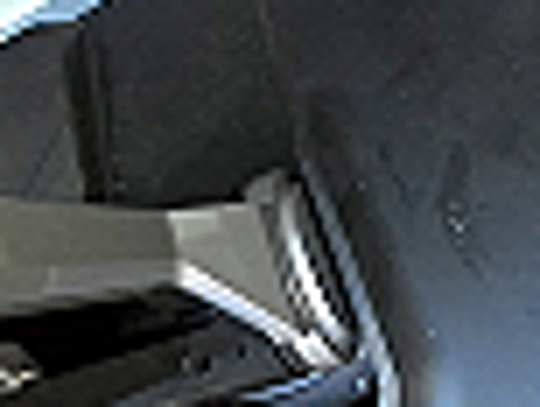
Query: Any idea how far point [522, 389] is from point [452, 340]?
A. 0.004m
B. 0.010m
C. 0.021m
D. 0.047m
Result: D
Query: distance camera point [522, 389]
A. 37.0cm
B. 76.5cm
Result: A
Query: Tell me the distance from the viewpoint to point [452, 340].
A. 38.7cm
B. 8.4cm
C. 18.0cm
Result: A
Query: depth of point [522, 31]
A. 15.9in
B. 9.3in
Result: A
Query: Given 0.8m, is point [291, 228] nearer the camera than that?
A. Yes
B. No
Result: A
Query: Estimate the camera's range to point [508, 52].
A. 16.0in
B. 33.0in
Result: A
